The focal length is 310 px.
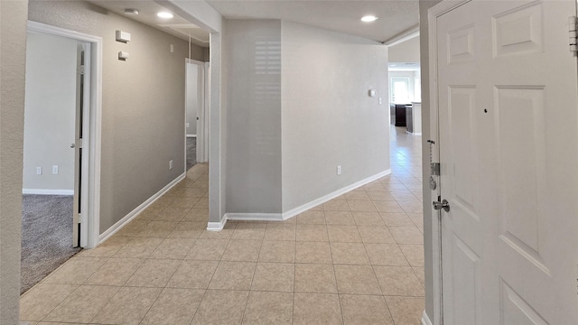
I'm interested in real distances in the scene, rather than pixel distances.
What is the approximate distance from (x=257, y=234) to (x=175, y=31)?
3.27 meters

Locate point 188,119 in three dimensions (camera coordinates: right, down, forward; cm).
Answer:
(-334, -142, 1037)

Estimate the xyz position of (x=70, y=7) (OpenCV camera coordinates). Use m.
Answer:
(-1.91, -1.36, 2.74)

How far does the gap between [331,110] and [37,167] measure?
4479 millimetres

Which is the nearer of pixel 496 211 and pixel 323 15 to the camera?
pixel 496 211

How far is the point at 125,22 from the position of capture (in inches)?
140

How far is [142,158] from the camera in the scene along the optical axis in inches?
161

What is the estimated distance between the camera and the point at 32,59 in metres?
4.42

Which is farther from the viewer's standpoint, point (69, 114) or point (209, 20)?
point (69, 114)

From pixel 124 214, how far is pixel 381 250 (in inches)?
114

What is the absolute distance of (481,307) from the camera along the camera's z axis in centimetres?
123

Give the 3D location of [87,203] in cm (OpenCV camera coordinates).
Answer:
(-197, 40, 305)

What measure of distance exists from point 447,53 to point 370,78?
393 centimetres

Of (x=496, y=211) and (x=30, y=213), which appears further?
(x=30, y=213)

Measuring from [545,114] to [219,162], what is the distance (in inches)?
119

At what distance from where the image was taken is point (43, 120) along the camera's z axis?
15.0ft

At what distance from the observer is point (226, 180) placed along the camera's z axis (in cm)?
374

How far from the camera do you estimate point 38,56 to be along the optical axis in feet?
14.6

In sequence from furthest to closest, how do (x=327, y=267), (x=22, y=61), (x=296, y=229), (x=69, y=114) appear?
(x=69, y=114) > (x=296, y=229) > (x=327, y=267) > (x=22, y=61)

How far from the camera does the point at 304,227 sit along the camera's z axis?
11.7 ft

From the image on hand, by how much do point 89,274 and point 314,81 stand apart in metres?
3.18

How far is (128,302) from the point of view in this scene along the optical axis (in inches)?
85.1

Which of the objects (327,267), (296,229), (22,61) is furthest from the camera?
(296,229)
